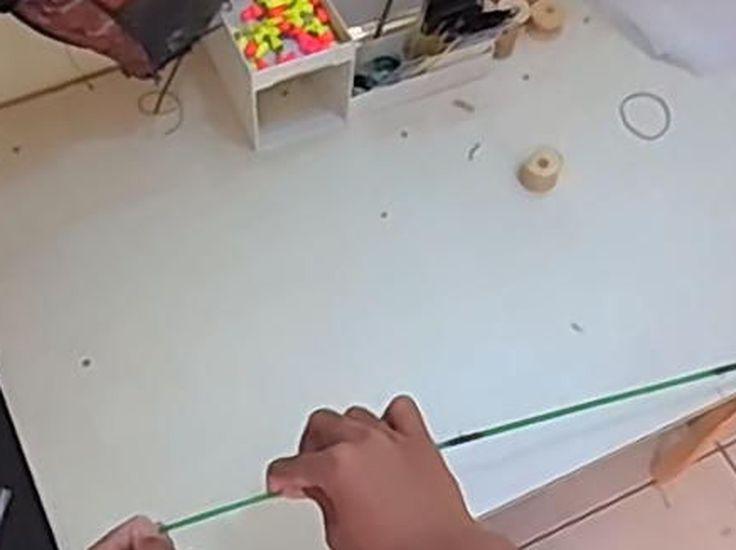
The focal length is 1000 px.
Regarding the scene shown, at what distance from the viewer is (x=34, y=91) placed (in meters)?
0.824

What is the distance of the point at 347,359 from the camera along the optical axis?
2.594 ft

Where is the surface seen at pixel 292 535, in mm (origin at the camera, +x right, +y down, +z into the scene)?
(-55, 188, 708)

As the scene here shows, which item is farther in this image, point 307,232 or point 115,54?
point 307,232

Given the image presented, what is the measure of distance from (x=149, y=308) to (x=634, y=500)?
0.911 metres

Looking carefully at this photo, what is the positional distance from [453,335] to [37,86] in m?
0.400

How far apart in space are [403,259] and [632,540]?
79.8cm

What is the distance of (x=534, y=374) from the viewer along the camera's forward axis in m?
0.793

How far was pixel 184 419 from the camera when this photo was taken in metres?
0.750

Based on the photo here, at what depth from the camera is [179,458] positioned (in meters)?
0.735

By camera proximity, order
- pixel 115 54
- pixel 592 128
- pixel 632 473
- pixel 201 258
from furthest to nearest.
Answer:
pixel 632 473 > pixel 592 128 > pixel 201 258 > pixel 115 54

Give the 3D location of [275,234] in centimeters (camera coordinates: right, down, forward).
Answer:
(-7.6, -3.3, 81.6)

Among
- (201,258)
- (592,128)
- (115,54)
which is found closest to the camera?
(115,54)

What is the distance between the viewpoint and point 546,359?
801 mm

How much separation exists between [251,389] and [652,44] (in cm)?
49.1

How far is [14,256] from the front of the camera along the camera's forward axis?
788mm

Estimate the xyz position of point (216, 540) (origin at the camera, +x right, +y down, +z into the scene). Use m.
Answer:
(-0.107, 0.188, 0.695)

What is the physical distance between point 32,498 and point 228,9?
406mm

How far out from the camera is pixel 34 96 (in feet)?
2.782

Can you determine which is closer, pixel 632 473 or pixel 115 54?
pixel 115 54

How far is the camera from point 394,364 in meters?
0.789

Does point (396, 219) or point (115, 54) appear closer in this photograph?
point (115, 54)

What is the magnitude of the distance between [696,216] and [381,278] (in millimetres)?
277
